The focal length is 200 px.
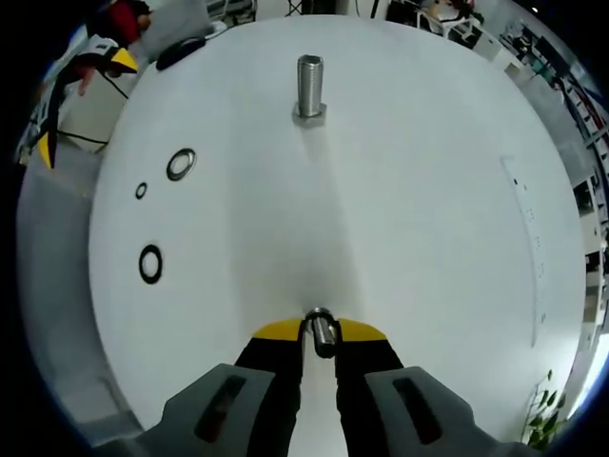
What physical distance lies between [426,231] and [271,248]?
12.2 centimetres

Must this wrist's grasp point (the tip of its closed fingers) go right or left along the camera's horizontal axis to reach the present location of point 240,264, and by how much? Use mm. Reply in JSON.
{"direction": "left", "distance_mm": 56}

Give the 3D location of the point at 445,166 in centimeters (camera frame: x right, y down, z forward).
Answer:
(13.2, -6.6, 16.1)

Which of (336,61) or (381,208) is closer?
(381,208)

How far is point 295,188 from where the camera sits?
15.1 cm

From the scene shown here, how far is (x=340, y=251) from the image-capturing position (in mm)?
142

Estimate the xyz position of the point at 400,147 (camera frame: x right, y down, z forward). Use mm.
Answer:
(81, -79, 162)

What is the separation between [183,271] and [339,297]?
12.2 cm

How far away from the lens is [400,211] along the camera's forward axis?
0.149 metres

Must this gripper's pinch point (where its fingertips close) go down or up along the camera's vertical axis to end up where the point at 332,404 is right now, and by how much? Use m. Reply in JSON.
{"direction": "down", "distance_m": 0.072}

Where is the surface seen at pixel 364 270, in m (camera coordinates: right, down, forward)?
(0.038, 0.027, 0.139)

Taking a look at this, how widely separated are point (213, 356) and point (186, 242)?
0.307 feet

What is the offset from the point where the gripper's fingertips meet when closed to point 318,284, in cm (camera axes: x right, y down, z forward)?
(0.0, -2.6, 1.1)

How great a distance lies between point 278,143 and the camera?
0.524ft

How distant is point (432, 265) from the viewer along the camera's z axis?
5.53 inches

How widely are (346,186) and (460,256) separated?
11.8 centimetres

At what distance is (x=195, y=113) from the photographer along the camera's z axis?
0.556 ft

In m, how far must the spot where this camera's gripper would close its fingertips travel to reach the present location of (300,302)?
0.020

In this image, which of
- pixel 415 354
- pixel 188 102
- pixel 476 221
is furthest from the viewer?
pixel 188 102

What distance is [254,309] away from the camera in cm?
13.2

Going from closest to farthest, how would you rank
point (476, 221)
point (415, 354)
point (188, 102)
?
point (415, 354) → point (476, 221) → point (188, 102)

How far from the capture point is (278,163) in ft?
0.510

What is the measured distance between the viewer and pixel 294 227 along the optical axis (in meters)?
0.145

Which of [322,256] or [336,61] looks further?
[336,61]

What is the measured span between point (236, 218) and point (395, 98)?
0.688 feet

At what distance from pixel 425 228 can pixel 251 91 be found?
0.221 m
